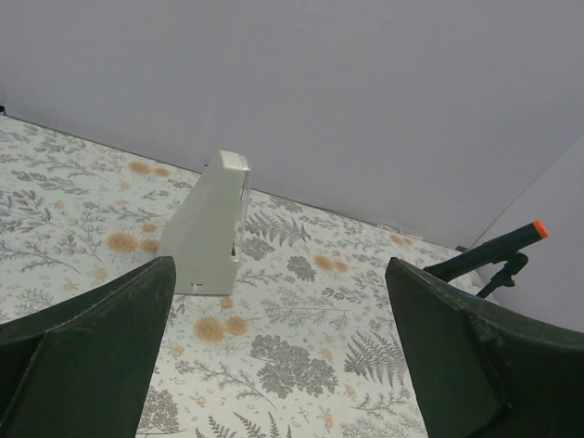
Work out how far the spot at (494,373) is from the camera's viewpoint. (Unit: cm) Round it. Looks like 8 centimetres.
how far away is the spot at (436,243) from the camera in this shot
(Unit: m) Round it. Its depth is about 1.03 metres.
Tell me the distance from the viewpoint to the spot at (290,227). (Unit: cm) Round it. Estimated at 74 centimetres.
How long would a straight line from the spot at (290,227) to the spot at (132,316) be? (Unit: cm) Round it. Close to 63 centimetres.
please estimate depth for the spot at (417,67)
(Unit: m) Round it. Its depth is about 0.71 metres.
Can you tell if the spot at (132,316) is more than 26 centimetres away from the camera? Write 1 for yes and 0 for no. 0
